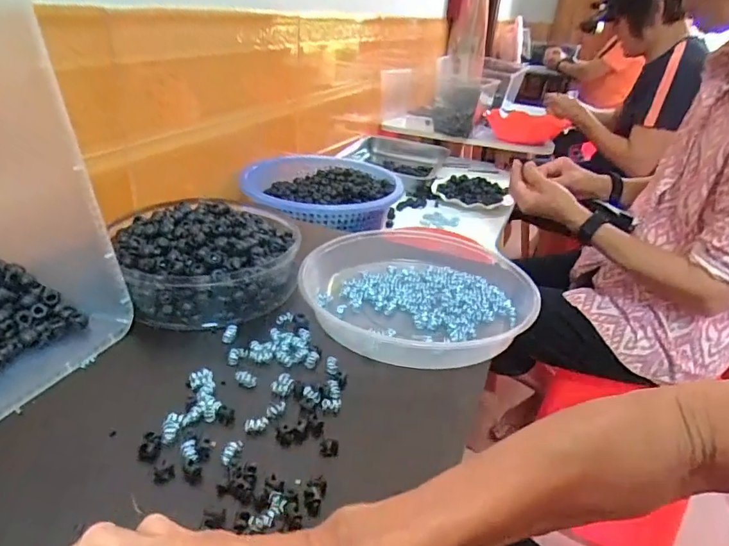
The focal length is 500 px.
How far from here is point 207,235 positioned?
1.636ft

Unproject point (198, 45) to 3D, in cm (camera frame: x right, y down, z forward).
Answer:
(-26.9, -37.0, 81.1)

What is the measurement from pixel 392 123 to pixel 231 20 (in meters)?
0.766

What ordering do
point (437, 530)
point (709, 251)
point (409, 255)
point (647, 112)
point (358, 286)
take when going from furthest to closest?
point (647, 112), point (709, 251), point (409, 255), point (358, 286), point (437, 530)

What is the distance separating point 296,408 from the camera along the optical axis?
1.230ft

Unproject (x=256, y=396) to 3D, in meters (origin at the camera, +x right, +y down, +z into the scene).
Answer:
(-0.088, 0.100, 0.406)

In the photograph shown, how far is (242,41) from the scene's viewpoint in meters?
0.839

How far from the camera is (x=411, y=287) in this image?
54.6 centimetres

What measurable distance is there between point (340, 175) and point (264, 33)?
0.900 ft

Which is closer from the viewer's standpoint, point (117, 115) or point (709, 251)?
point (117, 115)

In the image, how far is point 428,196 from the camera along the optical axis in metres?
1.129

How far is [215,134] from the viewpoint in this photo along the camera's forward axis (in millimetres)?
823

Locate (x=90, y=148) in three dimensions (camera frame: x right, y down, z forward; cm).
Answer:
(-34.7, -15.7, 63.3)

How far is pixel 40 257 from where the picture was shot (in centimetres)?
45.2

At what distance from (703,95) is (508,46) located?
1.737 meters

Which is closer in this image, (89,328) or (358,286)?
(89,328)

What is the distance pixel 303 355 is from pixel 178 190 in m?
0.449

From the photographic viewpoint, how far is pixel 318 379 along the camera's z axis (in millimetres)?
416

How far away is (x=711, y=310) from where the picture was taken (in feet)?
2.457

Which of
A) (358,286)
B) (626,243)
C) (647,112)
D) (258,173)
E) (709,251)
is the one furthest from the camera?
(647,112)

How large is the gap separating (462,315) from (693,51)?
1165 mm

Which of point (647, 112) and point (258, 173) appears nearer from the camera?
point (258, 173)

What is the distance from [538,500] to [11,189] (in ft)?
1.525
